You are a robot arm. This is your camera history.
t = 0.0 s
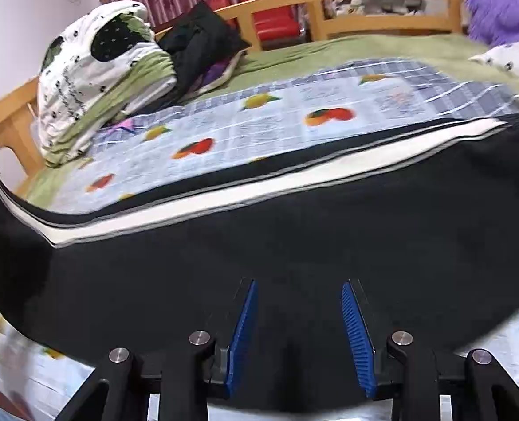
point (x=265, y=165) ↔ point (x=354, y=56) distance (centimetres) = 65.0
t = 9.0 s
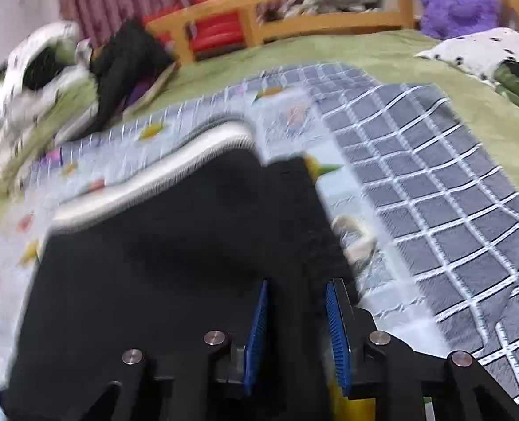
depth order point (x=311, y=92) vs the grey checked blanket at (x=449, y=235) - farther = point (x=311, y=92)
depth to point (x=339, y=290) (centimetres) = 10.8
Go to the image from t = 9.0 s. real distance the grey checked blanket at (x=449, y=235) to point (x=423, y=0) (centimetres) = 107.8
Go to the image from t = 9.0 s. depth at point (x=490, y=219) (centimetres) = 17.5
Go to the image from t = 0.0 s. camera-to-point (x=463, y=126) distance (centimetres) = 24.8
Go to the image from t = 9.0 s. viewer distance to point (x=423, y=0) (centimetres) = 68.1
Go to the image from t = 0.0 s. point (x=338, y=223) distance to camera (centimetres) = 24.5
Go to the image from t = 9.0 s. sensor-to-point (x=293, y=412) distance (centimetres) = 9.9
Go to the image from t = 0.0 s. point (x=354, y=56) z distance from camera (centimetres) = 72.8
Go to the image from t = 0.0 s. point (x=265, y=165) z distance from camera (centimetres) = 33.3
